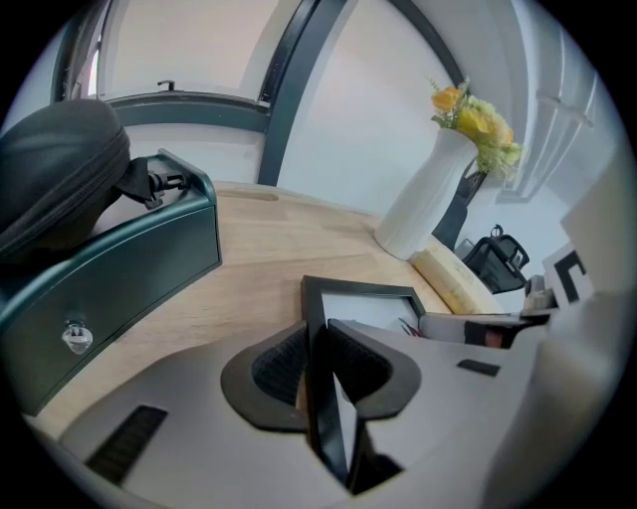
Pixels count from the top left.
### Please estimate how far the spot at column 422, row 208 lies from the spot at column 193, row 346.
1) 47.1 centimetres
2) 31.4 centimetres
2

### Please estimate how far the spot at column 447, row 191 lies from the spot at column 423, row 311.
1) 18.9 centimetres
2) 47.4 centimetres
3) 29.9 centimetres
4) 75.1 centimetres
1

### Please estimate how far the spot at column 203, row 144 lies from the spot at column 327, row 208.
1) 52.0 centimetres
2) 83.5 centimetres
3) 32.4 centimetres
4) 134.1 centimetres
1

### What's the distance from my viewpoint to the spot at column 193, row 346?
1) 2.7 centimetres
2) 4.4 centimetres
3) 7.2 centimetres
3

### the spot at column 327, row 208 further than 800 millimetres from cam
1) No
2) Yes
1

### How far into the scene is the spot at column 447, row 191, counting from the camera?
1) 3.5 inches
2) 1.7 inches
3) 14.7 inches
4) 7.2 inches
4

